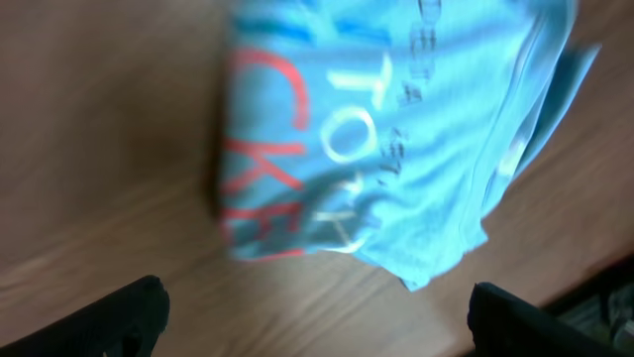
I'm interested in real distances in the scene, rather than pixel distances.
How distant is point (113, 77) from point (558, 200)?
0.403 metres

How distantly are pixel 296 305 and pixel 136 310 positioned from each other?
238 millimetres

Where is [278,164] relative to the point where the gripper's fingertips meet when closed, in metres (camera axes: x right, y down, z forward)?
(-0.023, -0.043, 0.106)

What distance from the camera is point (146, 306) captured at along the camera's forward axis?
8.5 cm

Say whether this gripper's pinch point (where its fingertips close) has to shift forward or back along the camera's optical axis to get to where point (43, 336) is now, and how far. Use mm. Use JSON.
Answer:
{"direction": "back", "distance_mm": 36}

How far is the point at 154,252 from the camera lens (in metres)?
0.247

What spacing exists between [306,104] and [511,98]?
5.36 inches

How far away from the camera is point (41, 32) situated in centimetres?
18.2

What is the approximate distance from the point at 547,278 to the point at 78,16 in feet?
1.604

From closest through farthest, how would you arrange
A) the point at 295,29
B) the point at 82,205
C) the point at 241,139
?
the point at 295,29 < the point at 241,139 < the point at 82,205

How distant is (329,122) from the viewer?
19.5cm

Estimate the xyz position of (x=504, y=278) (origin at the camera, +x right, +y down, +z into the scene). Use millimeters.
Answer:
(206, 109, 351)

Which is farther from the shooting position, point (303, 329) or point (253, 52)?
point (303, 329)

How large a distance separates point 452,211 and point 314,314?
0.163 m

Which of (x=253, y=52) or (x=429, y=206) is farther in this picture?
(x=429, y=206)

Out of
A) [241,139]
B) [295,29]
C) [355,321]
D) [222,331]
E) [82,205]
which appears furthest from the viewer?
[355,321]

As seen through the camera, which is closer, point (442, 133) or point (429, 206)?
point (442, 133)

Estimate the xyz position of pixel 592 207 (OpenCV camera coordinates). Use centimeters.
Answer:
(29.5, 3.1, 34.2)

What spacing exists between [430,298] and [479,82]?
23.1 centimetres

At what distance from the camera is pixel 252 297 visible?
286 millimetres

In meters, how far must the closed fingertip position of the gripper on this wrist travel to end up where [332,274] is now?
0.207

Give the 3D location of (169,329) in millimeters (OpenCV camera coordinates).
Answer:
(-129, 131, 279)

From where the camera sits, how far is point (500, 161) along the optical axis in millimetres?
234

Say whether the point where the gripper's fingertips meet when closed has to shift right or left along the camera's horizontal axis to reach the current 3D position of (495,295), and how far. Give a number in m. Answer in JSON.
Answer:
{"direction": "right", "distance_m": 0.047}

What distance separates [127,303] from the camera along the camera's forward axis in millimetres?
76

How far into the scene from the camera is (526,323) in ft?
0.231

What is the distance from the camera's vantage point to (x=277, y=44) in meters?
0.175
